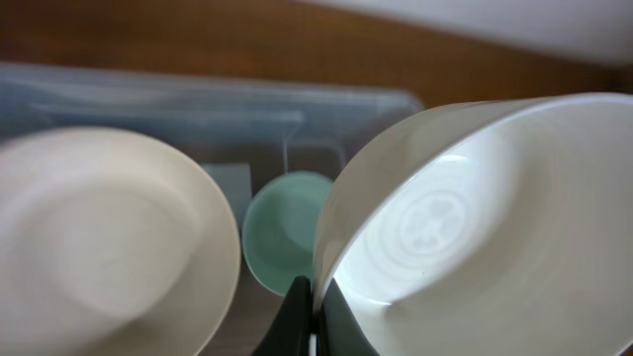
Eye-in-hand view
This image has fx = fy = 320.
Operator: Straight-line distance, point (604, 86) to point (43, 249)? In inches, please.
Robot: It's about 35.0in.
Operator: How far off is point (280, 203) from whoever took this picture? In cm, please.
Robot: 32.7cm or so.
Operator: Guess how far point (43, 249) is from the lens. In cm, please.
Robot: Estimated at 25.3cm.
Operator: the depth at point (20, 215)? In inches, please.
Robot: Depth: 9.5in.
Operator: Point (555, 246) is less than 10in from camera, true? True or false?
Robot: true
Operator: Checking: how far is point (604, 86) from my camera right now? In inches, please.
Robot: It's roughly 24.3in from the lens.
